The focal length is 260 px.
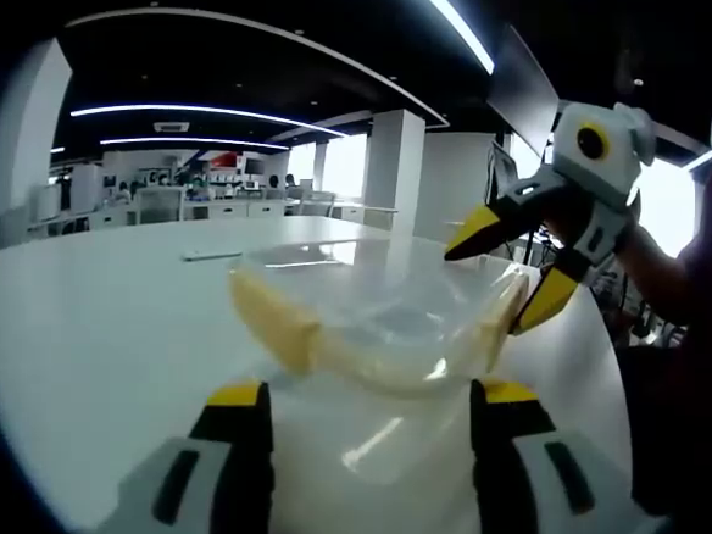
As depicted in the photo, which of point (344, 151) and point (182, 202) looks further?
point (344, 151)

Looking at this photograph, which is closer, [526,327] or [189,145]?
[526,327]

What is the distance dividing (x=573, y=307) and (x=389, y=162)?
4676 millimetres

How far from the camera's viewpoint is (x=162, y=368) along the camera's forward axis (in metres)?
0.139

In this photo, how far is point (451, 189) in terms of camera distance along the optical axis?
478.3cm

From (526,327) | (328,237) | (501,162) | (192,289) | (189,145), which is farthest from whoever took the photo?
(189,145)

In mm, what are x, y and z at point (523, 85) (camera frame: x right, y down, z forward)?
(631, -698, 640)

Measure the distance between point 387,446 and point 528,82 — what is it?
3.874ft

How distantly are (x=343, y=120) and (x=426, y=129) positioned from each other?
186.8 cm

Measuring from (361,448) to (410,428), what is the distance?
0.107 ft

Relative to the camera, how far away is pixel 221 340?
19.0 cm

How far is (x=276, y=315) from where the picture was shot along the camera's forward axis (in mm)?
85

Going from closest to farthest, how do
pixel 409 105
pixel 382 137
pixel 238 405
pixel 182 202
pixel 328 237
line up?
1. pixel 238 405
2. pixel 328 237
3. pixel 182 202
4. pixel 409 105
5. pixel 382 137

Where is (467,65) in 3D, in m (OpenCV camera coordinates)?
(1.456, -2.721, 2.411)

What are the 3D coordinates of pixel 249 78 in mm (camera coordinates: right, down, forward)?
(-1767, -3023, 3061)

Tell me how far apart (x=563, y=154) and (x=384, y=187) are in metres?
4.759

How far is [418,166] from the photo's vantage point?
4758mm

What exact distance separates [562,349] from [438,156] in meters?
5.465

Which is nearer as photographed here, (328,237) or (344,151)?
(328,237)

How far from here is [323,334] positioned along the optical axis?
0.250 feet

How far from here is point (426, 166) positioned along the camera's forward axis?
506.9 cm

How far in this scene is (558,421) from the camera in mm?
114

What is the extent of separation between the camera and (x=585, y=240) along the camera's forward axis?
4.78 inches
